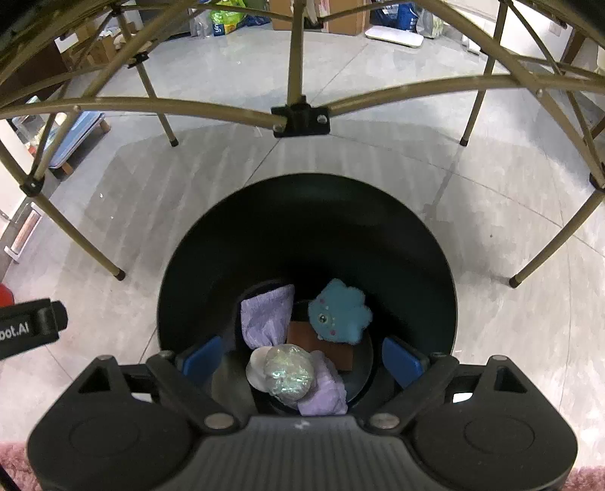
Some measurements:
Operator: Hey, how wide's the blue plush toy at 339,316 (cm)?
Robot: 8.3 centimetres.
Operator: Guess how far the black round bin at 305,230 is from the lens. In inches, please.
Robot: 12.0 inches.
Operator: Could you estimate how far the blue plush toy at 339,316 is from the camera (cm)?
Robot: 37.9 centimetres.
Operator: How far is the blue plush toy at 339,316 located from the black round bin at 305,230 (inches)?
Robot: 5.4 inches.
